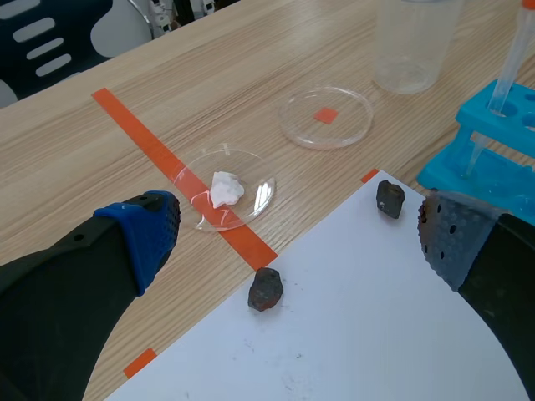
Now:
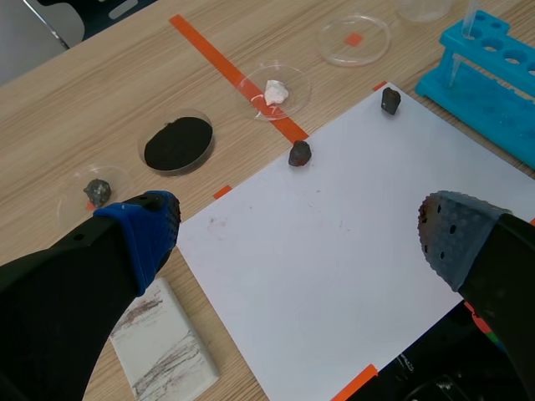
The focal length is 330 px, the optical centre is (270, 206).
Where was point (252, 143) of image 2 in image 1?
[191, 269]
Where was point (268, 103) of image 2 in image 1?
[216, 205]
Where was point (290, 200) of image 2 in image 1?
[253, 378]
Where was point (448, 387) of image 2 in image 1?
out of view
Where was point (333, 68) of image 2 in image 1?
[304, 151]
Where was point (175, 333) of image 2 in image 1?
out of view
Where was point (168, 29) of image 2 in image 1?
[89, 106]
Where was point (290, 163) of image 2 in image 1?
[251, 305]
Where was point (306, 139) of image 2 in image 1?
[273, 263]
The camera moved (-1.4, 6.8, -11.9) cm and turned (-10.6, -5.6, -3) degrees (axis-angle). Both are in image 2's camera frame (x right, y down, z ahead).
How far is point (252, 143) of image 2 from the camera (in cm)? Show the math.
Same point in image 1: (191, 269)
Lens distortion: small
Corrected for the turn = (191, 269) rotated by (10.6, 5.6, 3) degrees = (224, 203)
Parallax in y = 203 - 143 = 60 px
Pixels from centre = 203 - 206 = -3 px
Depth = (focal length * move down - pixels from centre * move ahead) / parallax = (330 * 6.8 - (-3) * (-11.9)) / 60 = (2244 - 35.7) / 60 = 2208.3 / 60 = 36.8 cm
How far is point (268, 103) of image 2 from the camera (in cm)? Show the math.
Same point in image 1: (216, 205)
Lens distortion: small
Corrected for the turn = (216, 205) rotated by (10.6, 5.6, 3) degrees = (250, 142)
Parallax in y = 142 - 103 = 39 px
Pixels from centre = 142 - 206 = -64 px
Depth = (focal length * move down - pixels from centre * move ahead) / parallax = (330 * 6.8 - (-64) * (-11.9)) / 39 = (2244 - 761.6) / 39 = 1482.4 / 39 = 38.0 cm
